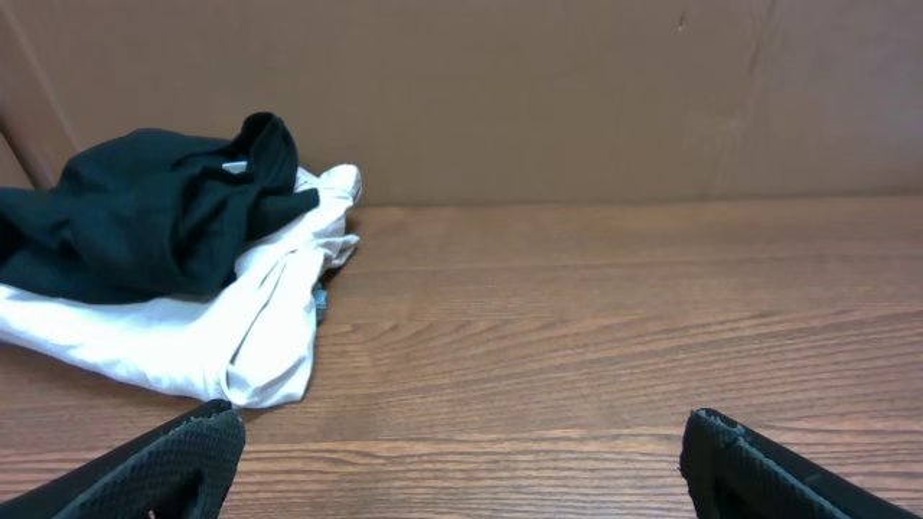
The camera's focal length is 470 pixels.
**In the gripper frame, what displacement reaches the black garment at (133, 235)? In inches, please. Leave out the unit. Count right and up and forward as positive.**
(-8.5, -1.8, 8.2)

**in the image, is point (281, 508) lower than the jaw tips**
yes

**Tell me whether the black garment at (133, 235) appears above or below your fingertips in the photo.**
above

